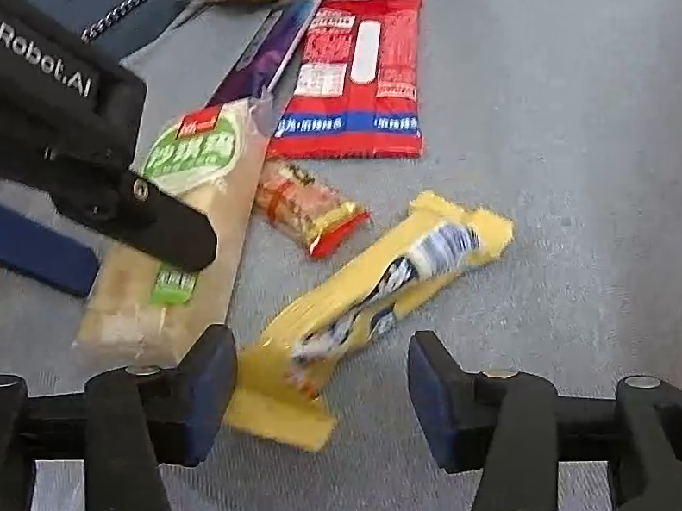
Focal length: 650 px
Query: Suppose the fingers open to 3.5 cm. Is the small red-gold candy narrow enough to slip between them? Write 1 for yes and 0 for no.
Result: 1
Query: Imagine sliding the small red-gold candy @ column 312, row 208 to where the bar @ column 218, row 283 is: how far left/right, up/down and forward/back does it go, by the camera's axes?
Result: left: 3.0 cm, down: 2.4 cm and back: 2.9 cm
